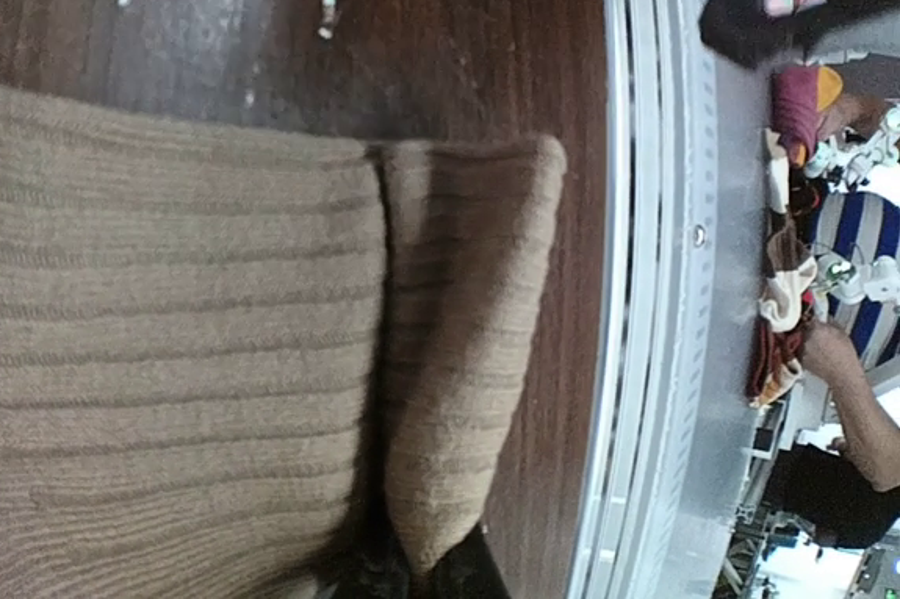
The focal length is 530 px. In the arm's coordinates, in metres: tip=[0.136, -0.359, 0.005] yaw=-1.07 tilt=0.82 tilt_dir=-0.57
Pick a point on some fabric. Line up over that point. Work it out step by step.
Fabric: at (157, 310)
Going straight down, the gripper lands at: (421, 512)
Error right in the image ≈ -0.045 m
Error up in the image ≈ 0.046 m
Image right, in the arm's axes = (cos(yaw), sin(yaw)) = (cos(-1.07), sin(-1.07)) = (0.480, -0.877)
Image up, in the arm's axes = (-sin(yaw), cos(yaw)) = (0.877, 0.480)
Move = error right × image right + error up × image up = -0.045 × (0.480, -0.877) + 0.046 × (0.877, 0.480) = (0.019, 0.062) m
Goal = tip + move = (0.136, -0.359) + (0.019, 0.062) = (0.155, -0.297) m
Length of the move = √(0.019² + 0.062²) = 0.065 m
Already lined up (within 0.02 m)? 0.065 ≥ 0.02, so no
